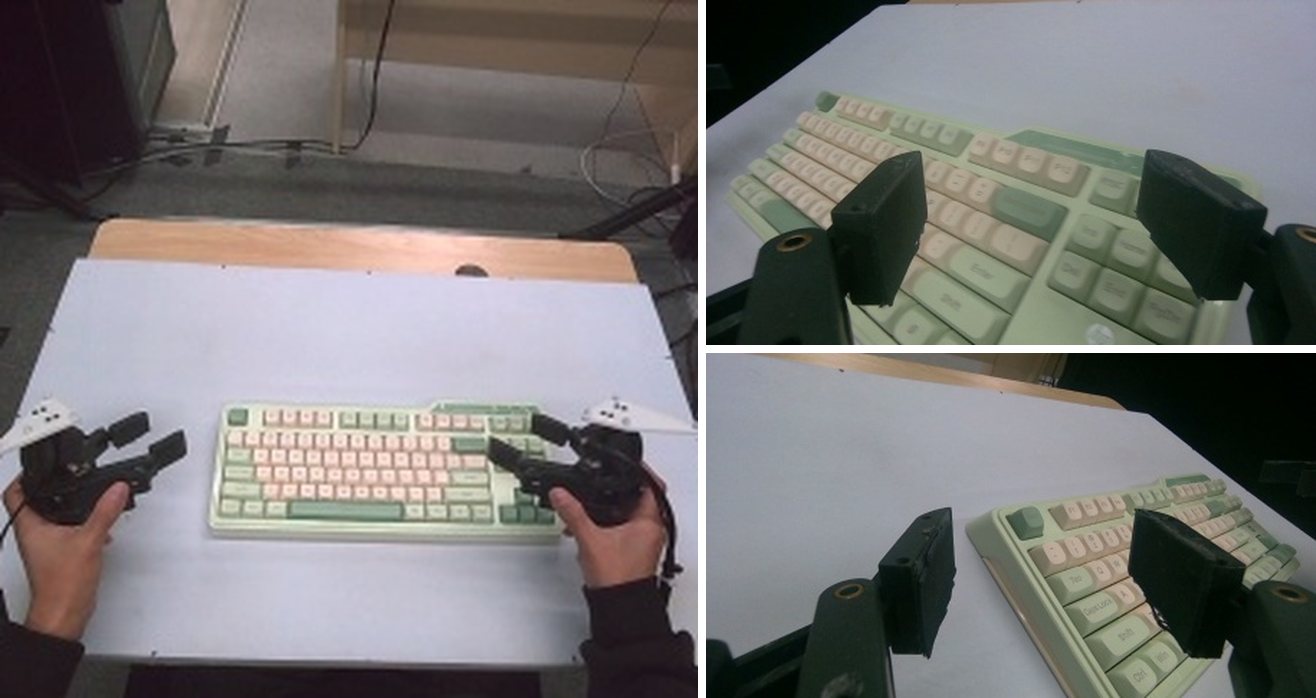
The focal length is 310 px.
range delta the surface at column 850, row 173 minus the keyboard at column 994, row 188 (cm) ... 5.5
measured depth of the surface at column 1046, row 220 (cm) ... 15.1
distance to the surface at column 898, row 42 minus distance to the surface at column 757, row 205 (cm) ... 19.6
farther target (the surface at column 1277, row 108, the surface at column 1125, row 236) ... surface at column 1277, row 108
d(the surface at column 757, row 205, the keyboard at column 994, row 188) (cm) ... 20.1
